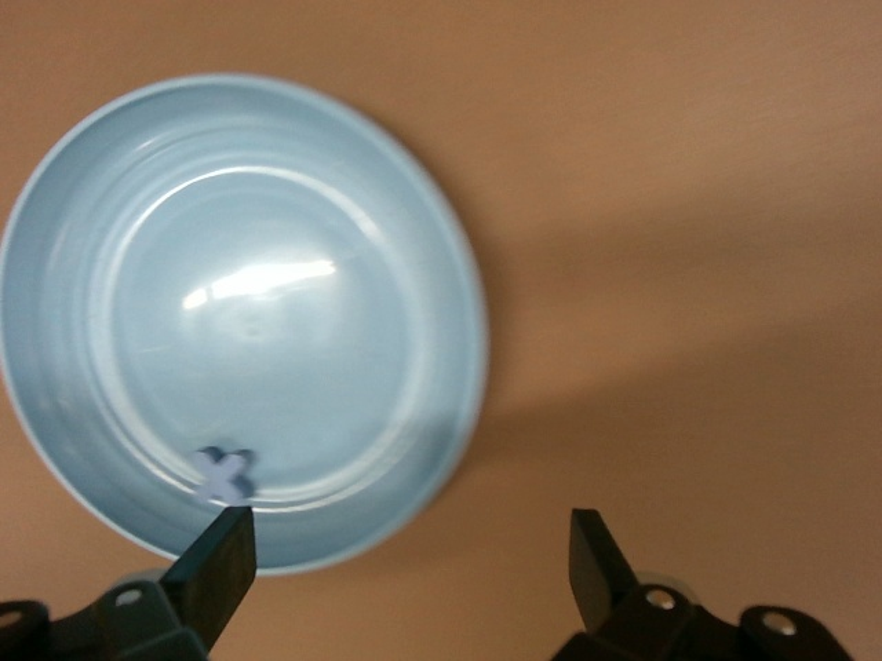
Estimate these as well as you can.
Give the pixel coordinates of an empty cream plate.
I'd need a view that shows the empty cream plate, and this one doesn't.

For alignment with the blue plate near [276, 276], what lateral step should the arm take?
left: 6.2 cm

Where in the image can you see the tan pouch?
I can't answer that: there isn't a tan pouch in the photo.

